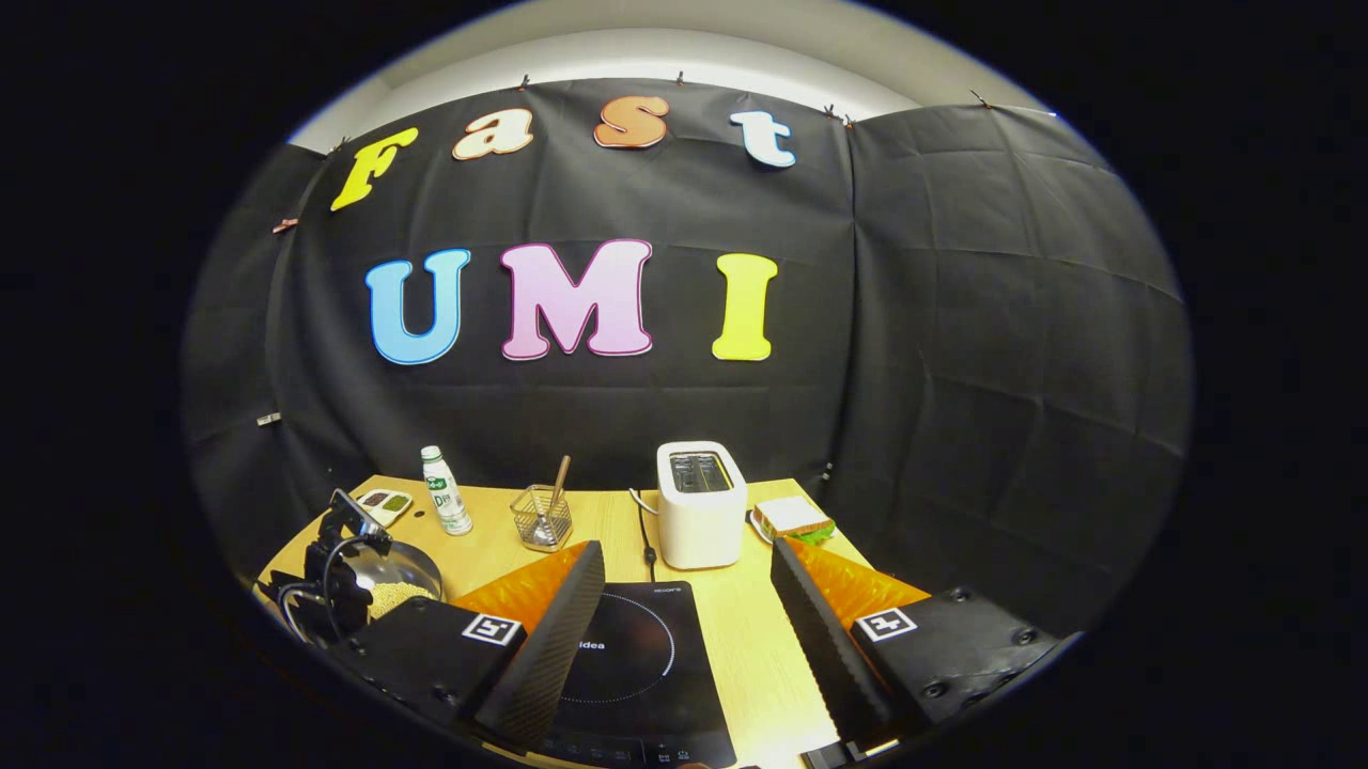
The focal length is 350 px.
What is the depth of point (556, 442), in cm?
86.5
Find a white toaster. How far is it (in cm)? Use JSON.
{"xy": [700, 511], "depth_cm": 45.0}
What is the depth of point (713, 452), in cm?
61.6
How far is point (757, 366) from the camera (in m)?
0.93
